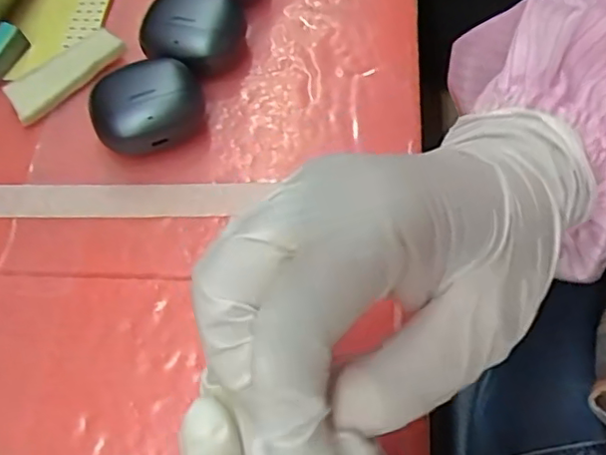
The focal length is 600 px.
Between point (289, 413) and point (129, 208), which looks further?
point (129, 208)

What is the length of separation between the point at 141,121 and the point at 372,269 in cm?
19.4

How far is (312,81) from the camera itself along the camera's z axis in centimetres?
33.6

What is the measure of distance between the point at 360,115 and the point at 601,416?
18.2cm

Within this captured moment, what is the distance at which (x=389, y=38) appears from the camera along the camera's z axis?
354 millimetres

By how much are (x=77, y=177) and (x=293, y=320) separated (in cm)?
22.0

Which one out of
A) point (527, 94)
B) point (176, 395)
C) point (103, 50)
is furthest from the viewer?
point (103, 50)

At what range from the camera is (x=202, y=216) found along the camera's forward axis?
0.976 ft

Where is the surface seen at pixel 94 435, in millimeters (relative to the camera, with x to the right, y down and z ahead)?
(-87, 86, 250)

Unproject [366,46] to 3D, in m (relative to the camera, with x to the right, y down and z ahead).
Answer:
(0.037, -0.105, 0.350)

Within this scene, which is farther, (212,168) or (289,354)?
(212,168)

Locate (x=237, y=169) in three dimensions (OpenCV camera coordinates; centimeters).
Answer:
(-3.4, -3.0, 30.9)

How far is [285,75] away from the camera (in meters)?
0.339

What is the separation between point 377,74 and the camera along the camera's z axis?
13.38 inches

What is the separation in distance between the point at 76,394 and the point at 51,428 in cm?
1.6

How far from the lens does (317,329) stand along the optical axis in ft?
0.432

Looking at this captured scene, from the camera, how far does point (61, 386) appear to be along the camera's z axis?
0.853 ft

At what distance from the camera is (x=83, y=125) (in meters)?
0.326

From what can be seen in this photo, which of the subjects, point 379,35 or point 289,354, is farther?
point 379,35

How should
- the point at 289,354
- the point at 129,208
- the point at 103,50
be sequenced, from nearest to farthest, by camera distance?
the point at 289,354
the point at 129,208
the point at 103,50

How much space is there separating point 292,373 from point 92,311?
0.569 ft

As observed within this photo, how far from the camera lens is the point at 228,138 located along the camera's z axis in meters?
0.318

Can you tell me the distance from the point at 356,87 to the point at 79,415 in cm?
21.5
